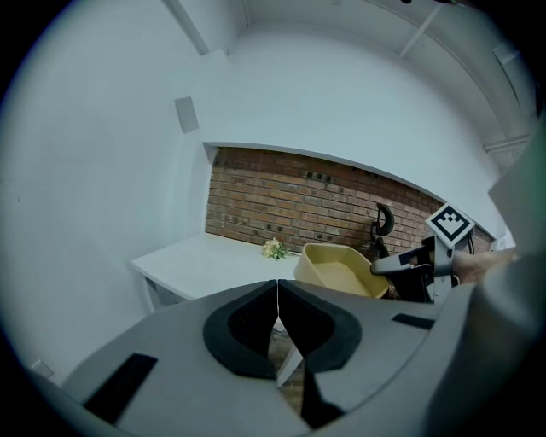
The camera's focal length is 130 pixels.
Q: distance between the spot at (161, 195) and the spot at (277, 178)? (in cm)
78.6

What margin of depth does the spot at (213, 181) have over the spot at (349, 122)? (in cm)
26.8

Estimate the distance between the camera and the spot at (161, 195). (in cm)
66.7

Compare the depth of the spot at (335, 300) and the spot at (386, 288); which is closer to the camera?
spot at (335, 300)

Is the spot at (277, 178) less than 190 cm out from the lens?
Yep

